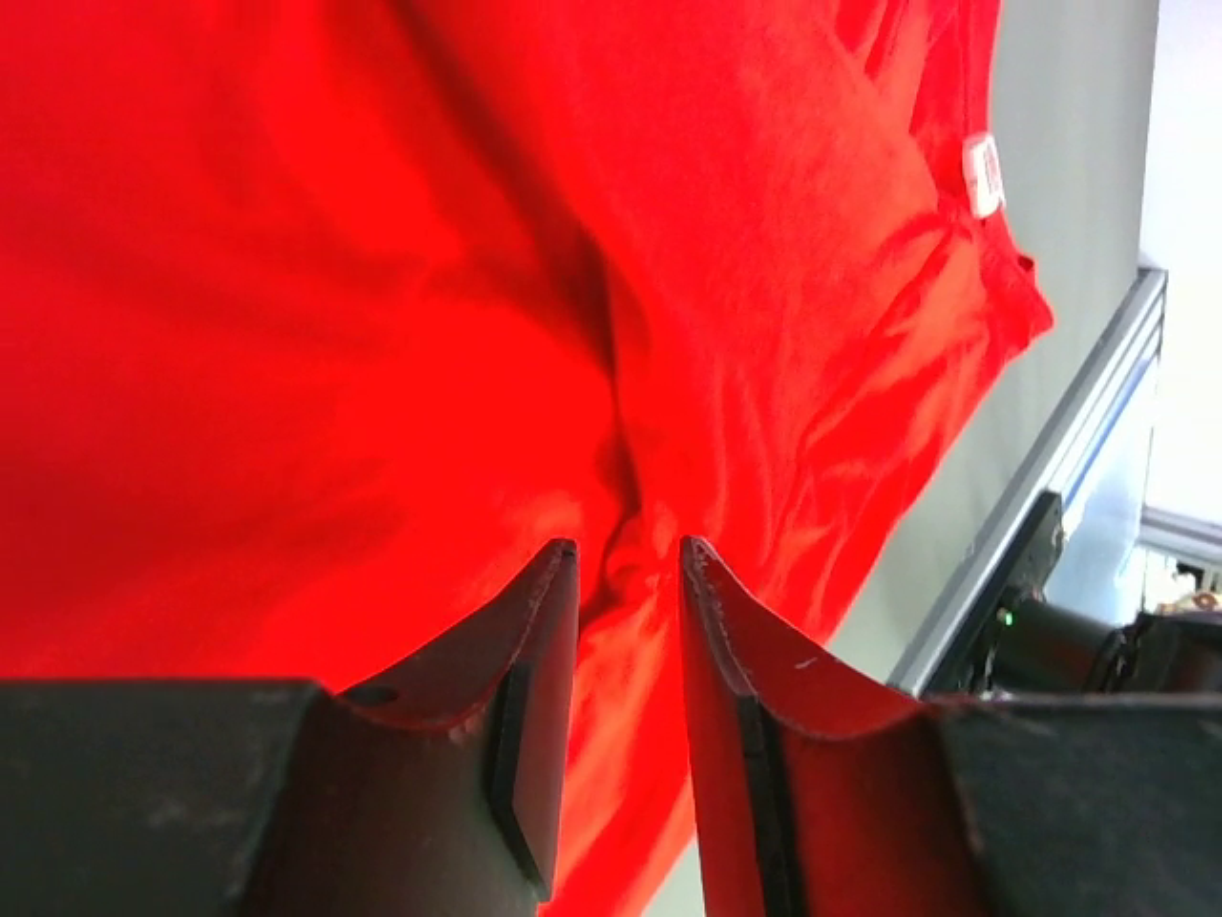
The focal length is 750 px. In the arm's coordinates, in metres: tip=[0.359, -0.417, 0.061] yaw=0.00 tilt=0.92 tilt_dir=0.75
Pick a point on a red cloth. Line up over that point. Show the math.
Red cloth: at (392, 295)
Where the gripper would land: (523, 511)
Error right in the image ≈ -0.028 m
Error up in the image ≈ 0.051 m
Image right, in the arm's axes = (cos(yaw), sin(yaw)) = (cos(0.00), sin(0.00)) = (1.000, 0.000)
Image up, in the arm's axes = (-sin(yaw), cos(yaw)) = (0.000, 1.000)
Move = error right × image right + error up × image up = -0.028 × (1.000, 0.000) + 0.051 × (0.000, 1.000) = (-0.028, 0.051) m
Target = tip + move = (0.359, -0.417) + (-0.028, 0.051) = (0.331, -0.366) m
Distance to move = √((-0.028)² + 0.051²) = 0.058 m
Lined up to begin with (within 0.02 m)? 0.058 ≥ 0.02, so no
